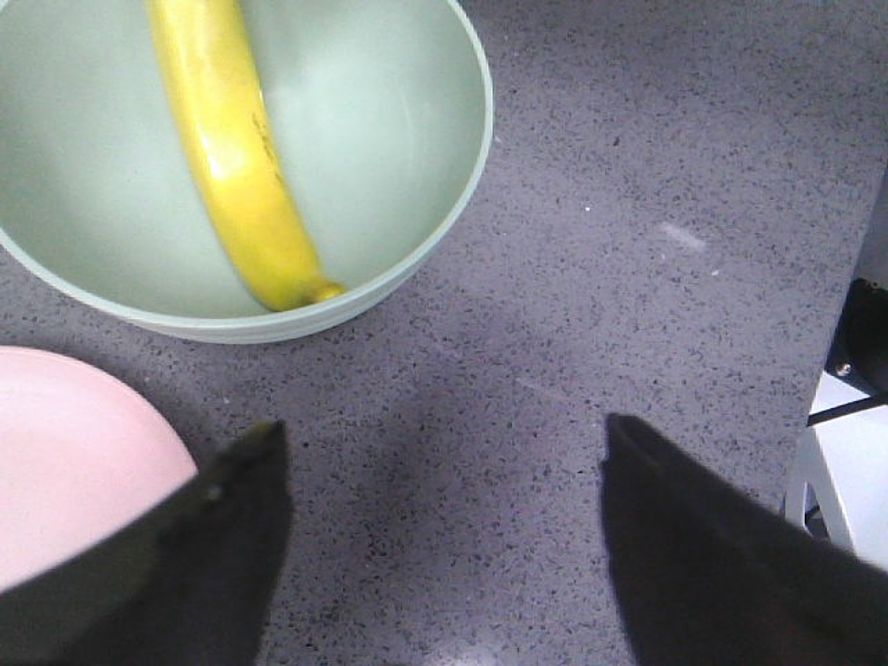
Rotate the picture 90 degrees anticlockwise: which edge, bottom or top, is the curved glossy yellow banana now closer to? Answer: bottom
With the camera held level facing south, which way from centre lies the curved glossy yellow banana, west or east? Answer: east
